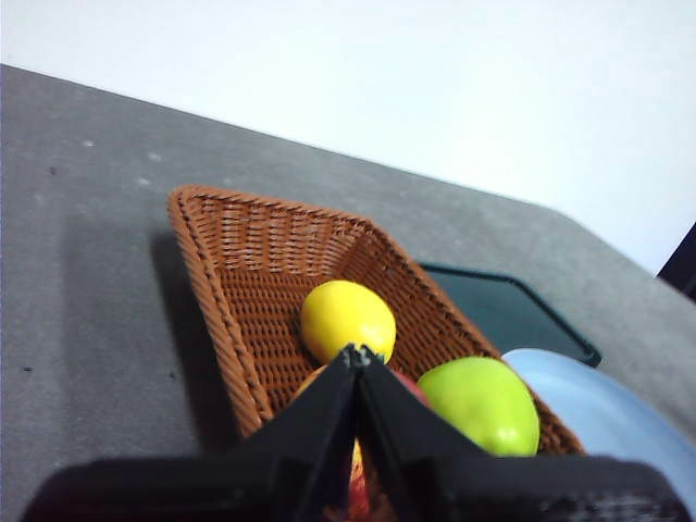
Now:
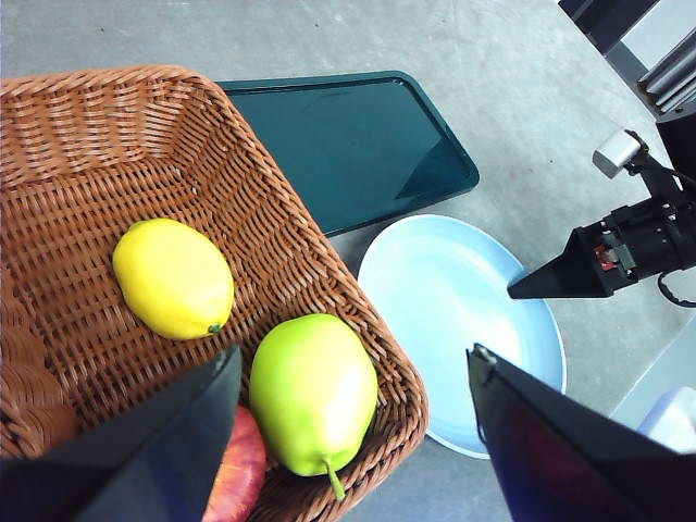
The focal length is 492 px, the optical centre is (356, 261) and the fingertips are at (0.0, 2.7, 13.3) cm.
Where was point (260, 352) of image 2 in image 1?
[423, 377]
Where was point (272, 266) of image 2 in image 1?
[422, 350]
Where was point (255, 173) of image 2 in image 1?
[408, 280]
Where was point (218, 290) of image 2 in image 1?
[386, 328]
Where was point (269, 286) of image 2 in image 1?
[417, 368]
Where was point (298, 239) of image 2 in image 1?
[446, 324]
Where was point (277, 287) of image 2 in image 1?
[425, 368]
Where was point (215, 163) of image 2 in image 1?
[374, 280]
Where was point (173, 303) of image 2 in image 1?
[350, 328]
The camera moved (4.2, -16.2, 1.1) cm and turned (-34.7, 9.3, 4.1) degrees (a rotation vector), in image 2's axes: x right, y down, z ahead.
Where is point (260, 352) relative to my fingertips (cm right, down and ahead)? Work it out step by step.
In image 1: (423, 377)
Lens distortion: small
Without the rotation = (423, 377) rotated by (34.7, -9.3, -4.1) degrees = (339, 65)
Shift in y = 65 − 352 = -287 px
Pixels from centre = 65 − 261 = -196 px
Depth = (focal length × move down − pixels from centre × move ahead) / shift = (492 × (-16.2) − (-196) × 1.1) / (-287) = (-7970.4 − (-215.6)) / (-287) = -7754.8 / (-287) = 27.0 cm
Right of the camera = (x − centre x) × depth / focal length = (260 − 356) × 27.0 / 492 = -5.3 cm
Down from the camera = (y − centre y) × depth / focal length = (352 − 261) × 27.0 / 492 = 5.0 cm
Offset = (right, down, depth) − fingertips = (-5.3, 5.0, 27.0) − (0.0, 2.7, 13.3) = (-5.3, 2.3, 13.7) cm
Between the fingers? no
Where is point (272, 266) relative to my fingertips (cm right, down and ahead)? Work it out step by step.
In image 1: (422, 350)
Lens distortion: small
Without the rotation = (422, 350) rotated by (34.7, -9.3, -4.1) degrees = (336, 35)
Shift in y = 35 − 266 = -231 px
Pixels from centre = 35 − 261 = -226 px
Depth = (focal length × move down − pixels from centre × move ahead) / shift = (492 × (-16.2) − (-226) × 1.1) / (-231) = (-7970.4 − (-248.6)) / (-231) = -7721.8 / (-231) = 33.4 cm
Right of the camera = (x − centre x) × depth / focal length = (272 − 356) × 33.4 / 492 = -5.7 cm
Down from the camera = (y − centre y) × depth / focal length = (266 − 261) × 33.4 / 492 = 0.3 cm
Offset = (right, down, depth) − fingertips = (-5.7, 0.3, 33.4) − (0.0, 2.7, 13.3) = (-5.7, -2.4, 20.1) cm
Between the fingers? no
